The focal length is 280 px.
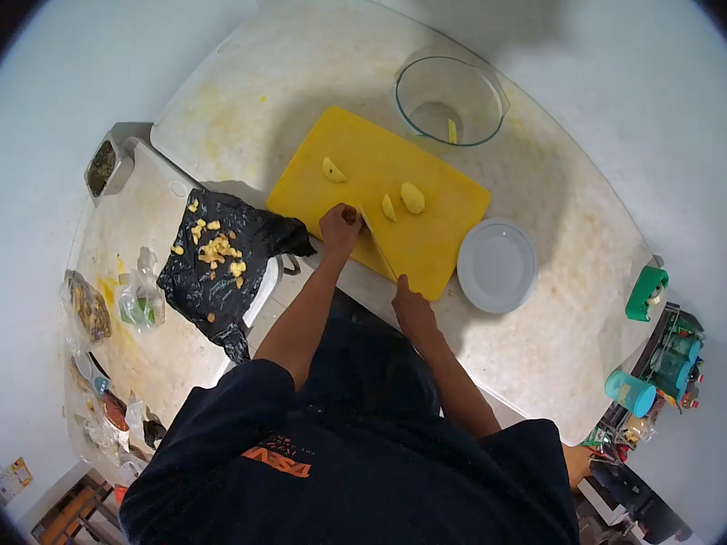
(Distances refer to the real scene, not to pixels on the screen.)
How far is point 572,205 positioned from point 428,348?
59.9cm

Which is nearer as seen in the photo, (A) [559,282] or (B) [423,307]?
(B) [423,307]

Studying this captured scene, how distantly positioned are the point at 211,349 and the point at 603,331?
1.186 meters

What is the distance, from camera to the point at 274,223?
57.6 centimetres

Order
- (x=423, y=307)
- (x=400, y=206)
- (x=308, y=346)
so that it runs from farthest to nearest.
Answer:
(x=400, y=206), (x=423, y=307), (x=308, y=346)

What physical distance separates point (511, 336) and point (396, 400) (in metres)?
0.413

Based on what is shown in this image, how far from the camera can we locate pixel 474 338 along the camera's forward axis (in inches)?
25.38

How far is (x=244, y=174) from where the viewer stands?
61.0 cm

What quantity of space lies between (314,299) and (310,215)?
0.250 meters

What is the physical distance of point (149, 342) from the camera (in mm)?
648

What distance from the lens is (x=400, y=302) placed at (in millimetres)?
563

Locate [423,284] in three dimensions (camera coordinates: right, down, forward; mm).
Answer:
(135, 26, 626)

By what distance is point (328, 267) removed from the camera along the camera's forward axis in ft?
1.532

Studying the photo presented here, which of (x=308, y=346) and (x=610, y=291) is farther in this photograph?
(x=610, y=291)

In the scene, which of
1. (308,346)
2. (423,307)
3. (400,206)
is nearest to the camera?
(308,346)

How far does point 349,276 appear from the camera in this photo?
26.57 inches

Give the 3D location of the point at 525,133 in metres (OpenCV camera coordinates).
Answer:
(0.435, -0.386, 0.599)

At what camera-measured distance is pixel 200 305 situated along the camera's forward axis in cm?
62.2

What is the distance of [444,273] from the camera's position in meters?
0.627

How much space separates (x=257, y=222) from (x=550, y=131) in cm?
81.2

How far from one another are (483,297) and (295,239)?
0.455m

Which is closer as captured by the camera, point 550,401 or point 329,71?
point 329,71

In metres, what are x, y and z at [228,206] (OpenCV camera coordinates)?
(-0.312, -0.155, 0.583)
